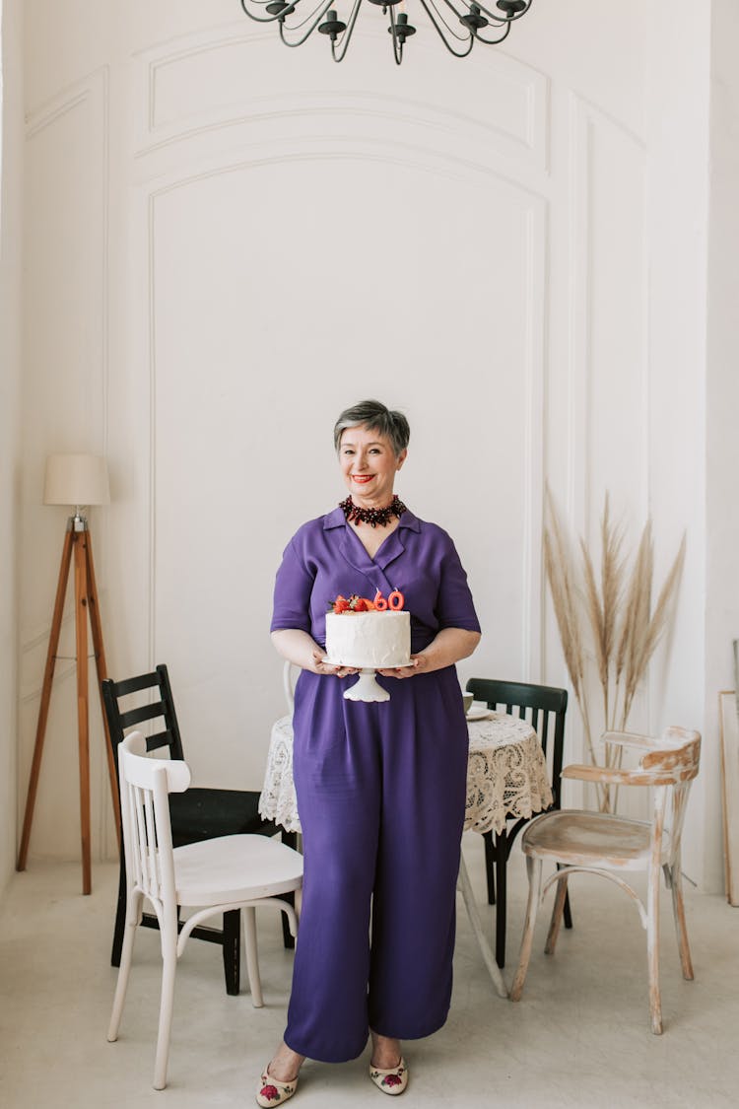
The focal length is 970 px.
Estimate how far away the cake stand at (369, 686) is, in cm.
221.3
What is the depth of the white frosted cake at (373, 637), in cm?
218.4
